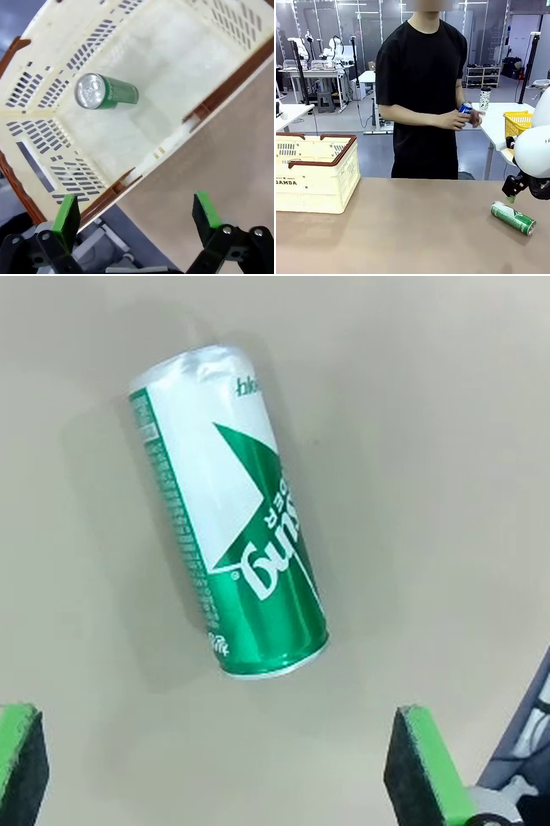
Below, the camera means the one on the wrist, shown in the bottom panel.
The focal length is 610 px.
Prompt: What's the green can at pixel (231,534)'s width?
Response: Roughly 4.8 centimetres.

Prompt: How big is the green can at pixel (231,534) along its longest side?
Response: I'd put the green can at pixel (231,534) at 13.6 centimetres.

